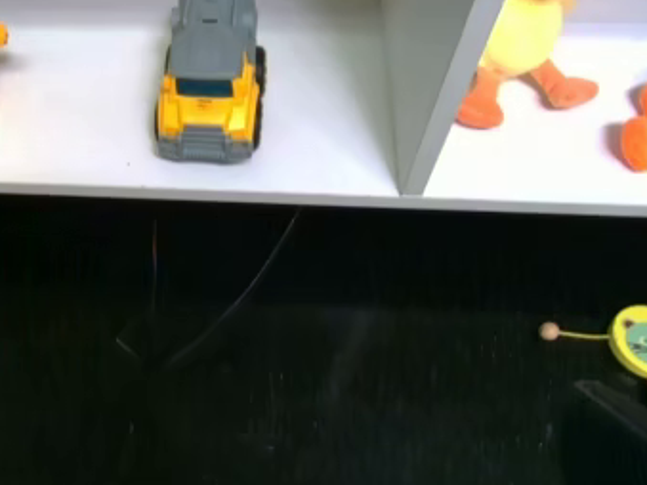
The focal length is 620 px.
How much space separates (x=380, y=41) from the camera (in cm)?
43.4

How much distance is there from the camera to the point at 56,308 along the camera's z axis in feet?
1.338

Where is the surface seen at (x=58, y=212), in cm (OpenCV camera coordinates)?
(-20.1, -2.2, 44.4)

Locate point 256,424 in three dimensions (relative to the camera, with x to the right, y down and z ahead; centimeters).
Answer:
(-4.3, 11.4, 38.8)

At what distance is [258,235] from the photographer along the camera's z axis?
45.6 cm

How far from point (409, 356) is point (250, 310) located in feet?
0.357

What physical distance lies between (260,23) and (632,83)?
9.80 inches

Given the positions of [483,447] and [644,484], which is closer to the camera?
[644,484]

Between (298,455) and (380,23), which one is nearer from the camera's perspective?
(298,455)

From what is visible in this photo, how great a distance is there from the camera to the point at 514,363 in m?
0.430

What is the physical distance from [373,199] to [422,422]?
0.144m

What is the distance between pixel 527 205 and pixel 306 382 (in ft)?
0.568

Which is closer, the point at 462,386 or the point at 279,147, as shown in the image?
the point at 279,147

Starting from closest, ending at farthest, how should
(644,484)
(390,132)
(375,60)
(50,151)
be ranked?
(644,484), (50,151), (390,132), (375,60)

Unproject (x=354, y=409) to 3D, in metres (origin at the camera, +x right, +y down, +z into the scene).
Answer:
(0.017, 0.105, 0.401)

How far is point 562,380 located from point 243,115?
0.873 ft

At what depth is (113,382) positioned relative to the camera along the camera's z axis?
388 mm

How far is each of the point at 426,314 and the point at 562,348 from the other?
8.9cm

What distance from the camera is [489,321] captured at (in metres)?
0.443

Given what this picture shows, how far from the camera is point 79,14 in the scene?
0.420 metres

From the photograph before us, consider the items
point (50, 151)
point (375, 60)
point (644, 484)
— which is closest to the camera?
point (644, 484)

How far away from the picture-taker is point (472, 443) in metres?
0.399

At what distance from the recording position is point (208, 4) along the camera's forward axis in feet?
1.108
